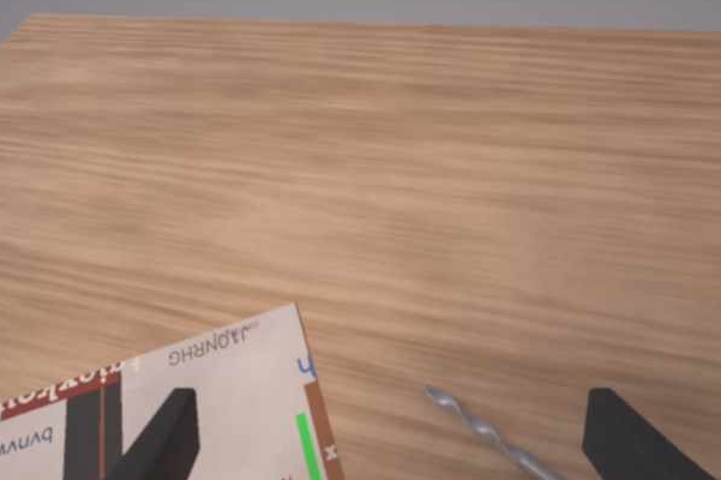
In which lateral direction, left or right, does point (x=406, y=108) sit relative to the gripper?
right
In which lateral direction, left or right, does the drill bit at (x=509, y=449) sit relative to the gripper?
right
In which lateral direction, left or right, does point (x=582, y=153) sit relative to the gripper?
right
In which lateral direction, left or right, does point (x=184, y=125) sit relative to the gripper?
left
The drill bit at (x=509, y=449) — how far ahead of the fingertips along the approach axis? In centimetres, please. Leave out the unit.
6.6
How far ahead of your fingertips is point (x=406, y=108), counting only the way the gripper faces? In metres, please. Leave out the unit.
0.207
